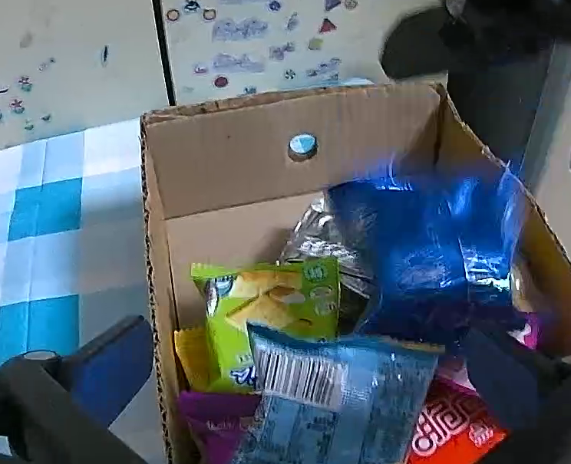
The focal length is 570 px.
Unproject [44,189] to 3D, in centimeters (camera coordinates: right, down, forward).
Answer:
(-17.8, -2.9, 39.4)

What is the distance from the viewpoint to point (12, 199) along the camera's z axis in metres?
0.387

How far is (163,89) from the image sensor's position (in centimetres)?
44.2

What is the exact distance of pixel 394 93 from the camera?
0.336 metres

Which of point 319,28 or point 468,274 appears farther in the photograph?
point 319,28

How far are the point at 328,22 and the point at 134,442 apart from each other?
34.5 cm

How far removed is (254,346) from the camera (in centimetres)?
18.8

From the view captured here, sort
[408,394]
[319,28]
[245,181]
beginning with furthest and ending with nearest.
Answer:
1. [319,28]
2. [245,181]
3. [408,394]

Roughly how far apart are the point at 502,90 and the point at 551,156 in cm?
10.4

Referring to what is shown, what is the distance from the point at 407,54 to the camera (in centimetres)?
12.8

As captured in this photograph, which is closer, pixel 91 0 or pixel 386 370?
pixel 386 370

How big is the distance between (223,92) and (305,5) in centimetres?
9.9

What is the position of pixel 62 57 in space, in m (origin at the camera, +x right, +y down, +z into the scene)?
(-0.170, -0.129, 0.394)

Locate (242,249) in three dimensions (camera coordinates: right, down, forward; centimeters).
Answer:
(-2.5, 1.0, 33.6)

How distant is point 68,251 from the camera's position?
1.153 ft

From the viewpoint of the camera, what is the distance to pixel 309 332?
0.240 m

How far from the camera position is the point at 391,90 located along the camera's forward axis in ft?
1.099

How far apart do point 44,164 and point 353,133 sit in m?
0.239

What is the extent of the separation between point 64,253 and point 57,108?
0.451 ft

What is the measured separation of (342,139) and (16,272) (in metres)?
0.226

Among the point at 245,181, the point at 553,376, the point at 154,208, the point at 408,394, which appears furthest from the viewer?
the point at 245,181

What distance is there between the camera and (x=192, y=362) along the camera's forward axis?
0.247 meters
